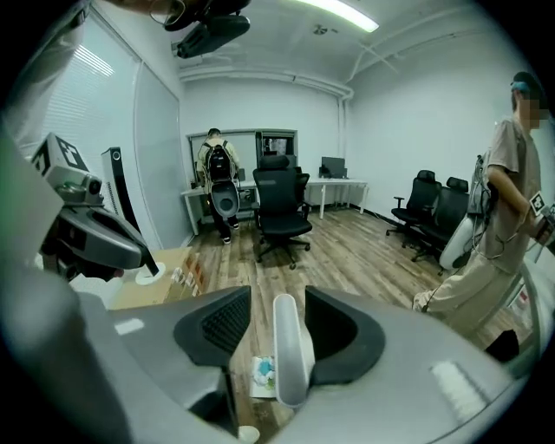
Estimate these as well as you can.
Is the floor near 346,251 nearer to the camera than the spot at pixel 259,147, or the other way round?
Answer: floor near 346,251
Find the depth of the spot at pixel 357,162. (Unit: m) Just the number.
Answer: 2.80
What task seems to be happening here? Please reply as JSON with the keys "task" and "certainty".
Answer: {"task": "people using or testing hand-held gripper equipment in an office or lab, possibly to pick up or handle objects", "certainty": "low"}
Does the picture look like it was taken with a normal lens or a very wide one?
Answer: A very wide, fisheye-like lens
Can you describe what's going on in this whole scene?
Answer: This is a wide-angle view of a white-walled office or lab room with a wood-look floor, seen past a gripper's dark jaws. Several black office chairs stand around, with desks along the back wall. One person with a backpack stands near the desks facing away, and another in a cap and light clothes is at the right with equipment in hand.
